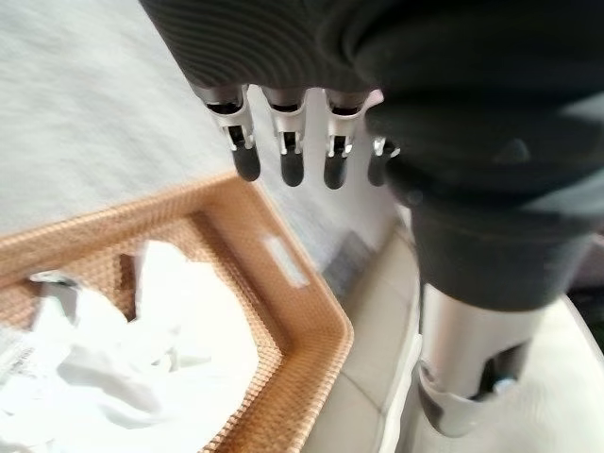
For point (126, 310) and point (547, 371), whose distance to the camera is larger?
point (547, 371)
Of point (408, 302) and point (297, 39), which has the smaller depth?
point (297, 39)
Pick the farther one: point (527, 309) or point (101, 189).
point (101, 189)
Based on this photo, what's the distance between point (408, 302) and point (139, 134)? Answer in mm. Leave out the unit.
609
